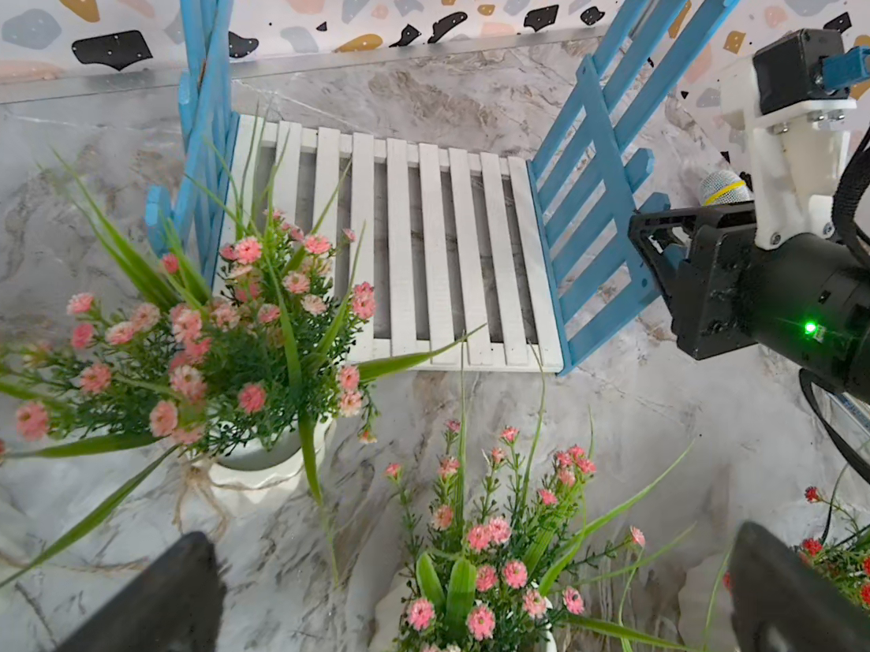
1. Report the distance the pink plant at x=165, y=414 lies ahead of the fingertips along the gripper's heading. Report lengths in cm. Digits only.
10.4
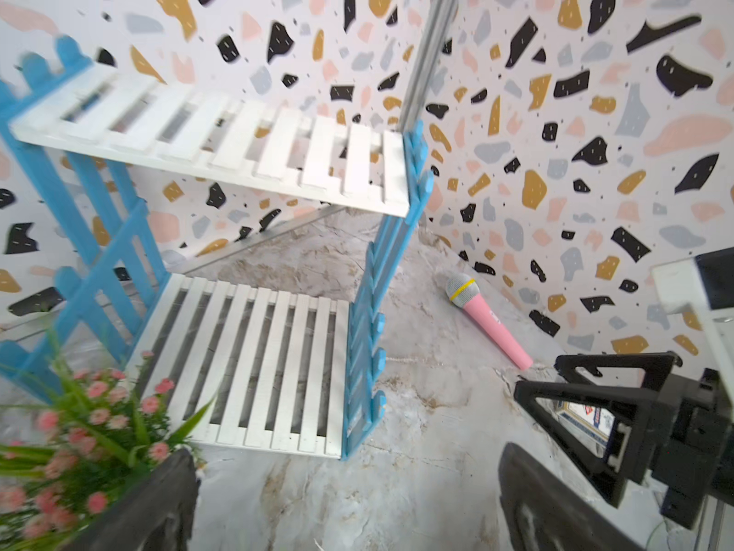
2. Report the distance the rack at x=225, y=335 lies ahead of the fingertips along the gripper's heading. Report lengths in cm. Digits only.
28.8
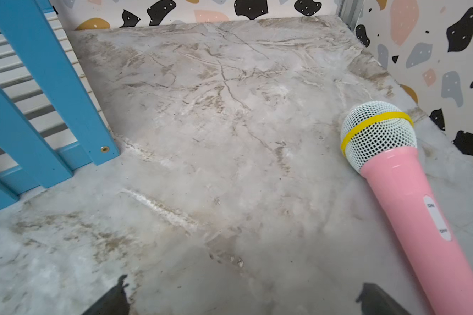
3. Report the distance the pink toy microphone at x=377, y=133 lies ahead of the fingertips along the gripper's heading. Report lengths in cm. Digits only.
9.5
